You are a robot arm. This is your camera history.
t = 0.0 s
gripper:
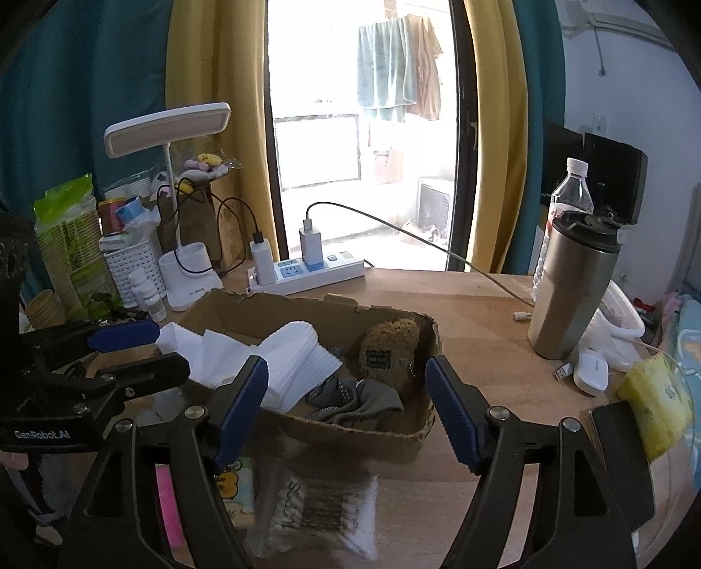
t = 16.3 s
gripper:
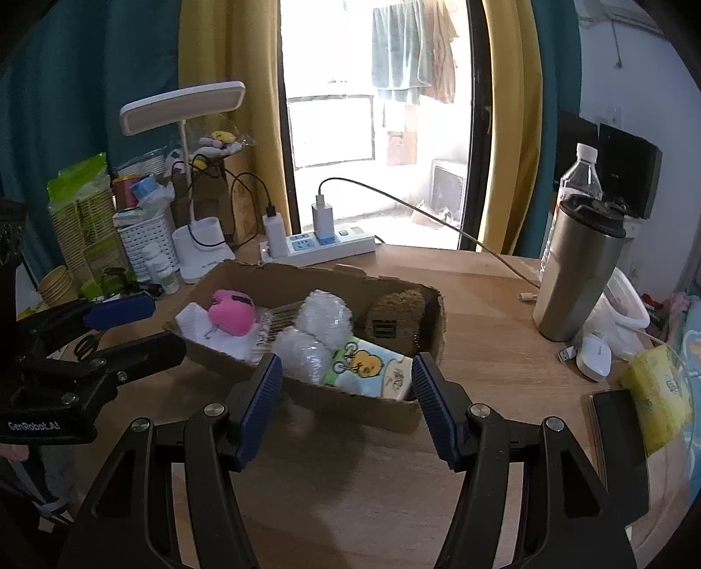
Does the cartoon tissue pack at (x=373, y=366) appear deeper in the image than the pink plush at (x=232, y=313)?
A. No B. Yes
A
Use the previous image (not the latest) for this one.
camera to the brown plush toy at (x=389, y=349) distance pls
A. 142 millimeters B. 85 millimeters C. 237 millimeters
C
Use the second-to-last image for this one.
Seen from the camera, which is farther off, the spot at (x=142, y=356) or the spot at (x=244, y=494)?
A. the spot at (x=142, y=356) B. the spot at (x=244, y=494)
A
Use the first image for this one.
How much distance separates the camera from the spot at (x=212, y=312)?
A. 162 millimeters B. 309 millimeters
B
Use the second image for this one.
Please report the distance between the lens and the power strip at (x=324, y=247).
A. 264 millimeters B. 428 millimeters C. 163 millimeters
B
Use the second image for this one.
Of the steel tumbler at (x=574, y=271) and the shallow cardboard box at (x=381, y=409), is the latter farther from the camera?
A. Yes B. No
B
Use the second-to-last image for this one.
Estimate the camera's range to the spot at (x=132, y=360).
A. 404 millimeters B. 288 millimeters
B
